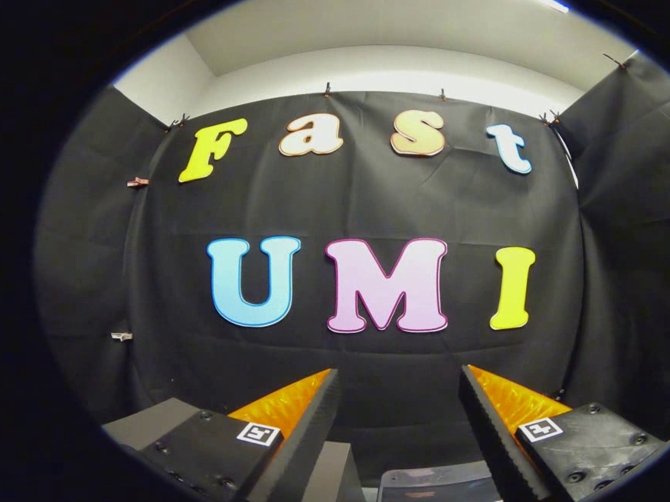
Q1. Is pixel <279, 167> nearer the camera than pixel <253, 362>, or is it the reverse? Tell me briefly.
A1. Pixel <253, 362>.

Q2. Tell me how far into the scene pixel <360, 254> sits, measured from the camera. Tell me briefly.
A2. Looks like 72.1 centimeters.

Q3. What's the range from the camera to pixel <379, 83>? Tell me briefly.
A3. Depth: 87.0 centimeters.

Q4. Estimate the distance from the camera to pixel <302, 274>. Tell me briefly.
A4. 73.4 centimeters, roughly.

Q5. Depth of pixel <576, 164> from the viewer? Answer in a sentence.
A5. The camera is 63.1 centimeters from pixel <576, 164>.

